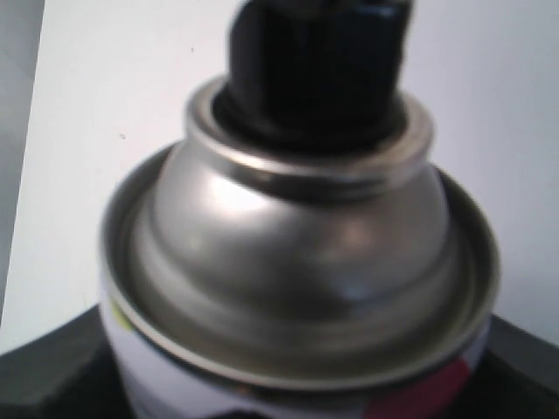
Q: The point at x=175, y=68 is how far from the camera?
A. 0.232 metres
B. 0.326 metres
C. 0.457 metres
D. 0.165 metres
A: A
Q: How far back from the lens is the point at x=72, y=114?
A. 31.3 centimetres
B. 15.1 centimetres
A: A
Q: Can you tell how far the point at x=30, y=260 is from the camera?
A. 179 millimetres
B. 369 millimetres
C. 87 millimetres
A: B
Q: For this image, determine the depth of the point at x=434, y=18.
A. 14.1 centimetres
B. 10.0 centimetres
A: A
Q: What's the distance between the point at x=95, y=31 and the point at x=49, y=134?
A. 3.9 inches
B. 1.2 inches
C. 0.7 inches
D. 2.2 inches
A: A
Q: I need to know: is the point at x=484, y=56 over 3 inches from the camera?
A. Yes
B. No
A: A
